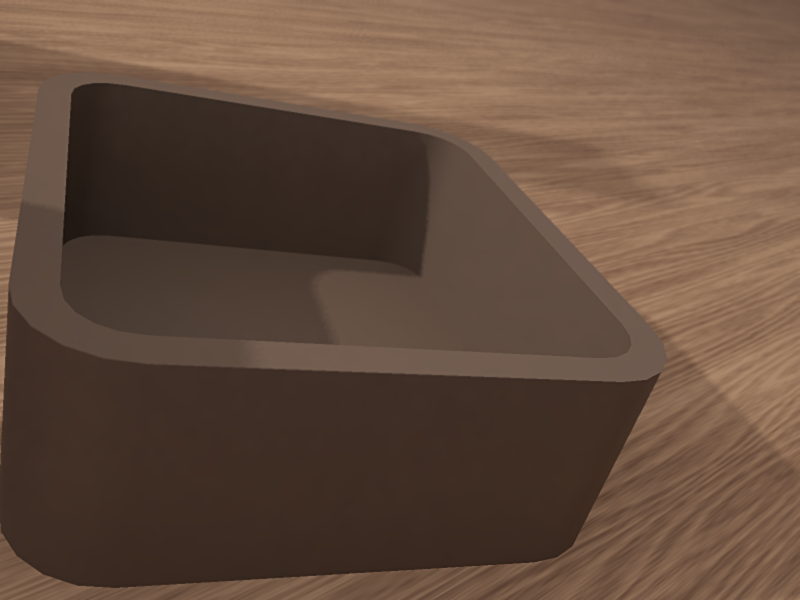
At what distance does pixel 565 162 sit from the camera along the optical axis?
1.392 feet

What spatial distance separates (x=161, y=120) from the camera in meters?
0.221

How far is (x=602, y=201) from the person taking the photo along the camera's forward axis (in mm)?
386

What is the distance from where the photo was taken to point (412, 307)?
0.804ft

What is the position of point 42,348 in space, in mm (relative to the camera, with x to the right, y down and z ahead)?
(-51, 7, 119)

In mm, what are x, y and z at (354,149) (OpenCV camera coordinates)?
(-13, -44, 242)

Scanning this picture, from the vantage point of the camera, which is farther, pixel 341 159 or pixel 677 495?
pixel 341 159

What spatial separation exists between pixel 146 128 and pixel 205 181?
0.022m

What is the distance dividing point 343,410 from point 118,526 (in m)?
0.040

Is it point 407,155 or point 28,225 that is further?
point 407,155

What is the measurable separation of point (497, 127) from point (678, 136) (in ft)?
0.530

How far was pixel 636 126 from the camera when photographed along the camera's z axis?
53.5 centimetres

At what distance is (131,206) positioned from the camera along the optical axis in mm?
231

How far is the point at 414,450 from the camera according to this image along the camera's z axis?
0.472ft

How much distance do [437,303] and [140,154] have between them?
3.72 inches

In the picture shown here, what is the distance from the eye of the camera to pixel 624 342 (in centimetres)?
16.9

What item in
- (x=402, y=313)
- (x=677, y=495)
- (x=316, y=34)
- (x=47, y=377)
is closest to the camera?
(x=47, y=377)
